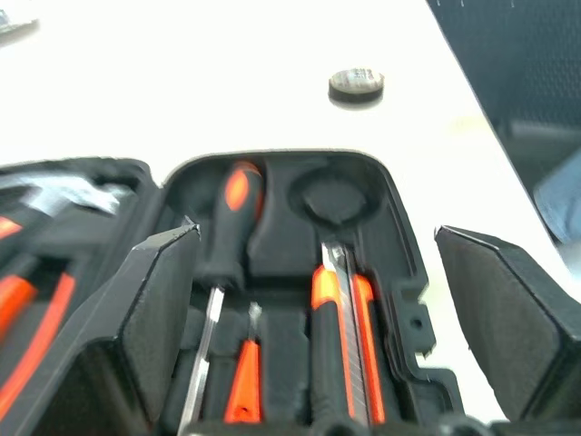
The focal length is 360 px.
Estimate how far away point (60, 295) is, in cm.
16.9
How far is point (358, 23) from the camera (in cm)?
44.1
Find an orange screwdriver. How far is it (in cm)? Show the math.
Pixel: (341, 331)
Edges: (311, 338), (372, 332)
Size in the image = √((372 - 311)² + (338 - 332)²) = 61 px
Actual size ≈ 2.6 cm
Depth = focal length × actual size / size in the image = 360 × 2.6 / 61 = 15.3 cm
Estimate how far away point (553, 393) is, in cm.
6.1
